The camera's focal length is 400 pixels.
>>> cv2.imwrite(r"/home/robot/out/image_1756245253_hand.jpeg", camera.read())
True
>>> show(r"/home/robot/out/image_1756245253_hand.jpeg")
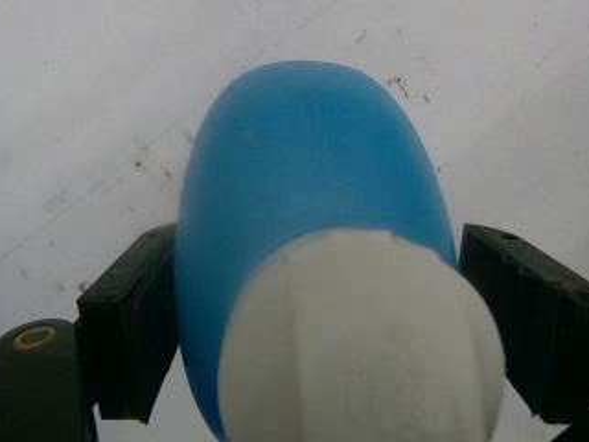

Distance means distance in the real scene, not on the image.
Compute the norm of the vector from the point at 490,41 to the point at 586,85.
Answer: about 6.6 centimetres
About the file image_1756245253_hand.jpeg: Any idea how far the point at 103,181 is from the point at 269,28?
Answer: about 12.5 centimetres
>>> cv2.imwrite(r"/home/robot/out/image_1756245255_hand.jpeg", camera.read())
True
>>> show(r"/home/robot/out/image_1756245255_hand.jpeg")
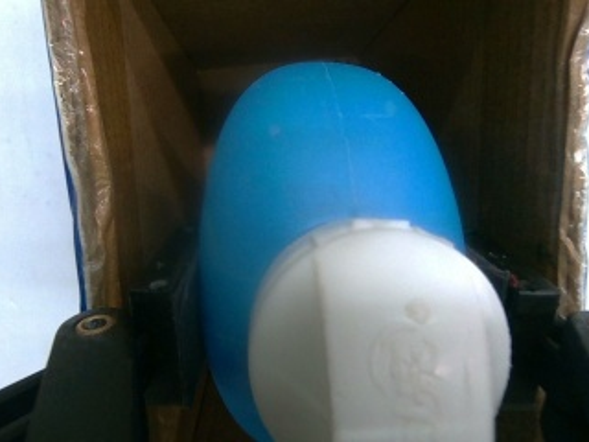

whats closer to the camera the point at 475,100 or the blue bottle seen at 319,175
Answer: the blue bottle seen at 319,175
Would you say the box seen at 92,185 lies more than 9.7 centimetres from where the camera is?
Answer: no
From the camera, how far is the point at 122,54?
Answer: about 9.2 centimetres
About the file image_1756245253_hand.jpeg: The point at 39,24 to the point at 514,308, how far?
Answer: about 25.3 centimetres
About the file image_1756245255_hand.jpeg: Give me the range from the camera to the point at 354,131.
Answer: about 6.8 centimetres
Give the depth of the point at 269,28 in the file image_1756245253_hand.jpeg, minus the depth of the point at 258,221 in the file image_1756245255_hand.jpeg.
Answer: 15.5 centimetres
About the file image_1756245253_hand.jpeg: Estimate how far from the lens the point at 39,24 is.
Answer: about 20.9 centimetres
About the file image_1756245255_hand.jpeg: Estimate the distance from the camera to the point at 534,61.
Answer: about 8.6 centimetres
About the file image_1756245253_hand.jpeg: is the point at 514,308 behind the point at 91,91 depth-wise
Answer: no
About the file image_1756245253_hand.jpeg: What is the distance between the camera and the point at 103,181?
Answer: about 21.8 centimetres
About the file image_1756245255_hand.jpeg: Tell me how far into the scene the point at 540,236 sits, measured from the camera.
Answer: about 7.4 centimetres
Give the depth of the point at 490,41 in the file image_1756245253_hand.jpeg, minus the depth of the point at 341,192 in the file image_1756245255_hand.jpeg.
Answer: 17.2 centimetres
